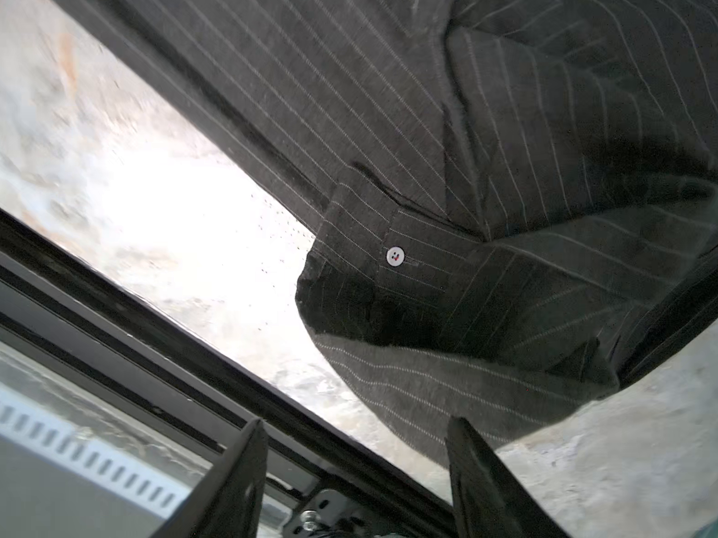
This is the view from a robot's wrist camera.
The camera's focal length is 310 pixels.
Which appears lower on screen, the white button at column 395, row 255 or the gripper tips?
The gripper tips.
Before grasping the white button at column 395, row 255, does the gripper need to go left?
No.
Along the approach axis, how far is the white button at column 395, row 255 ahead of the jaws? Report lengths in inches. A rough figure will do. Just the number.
4
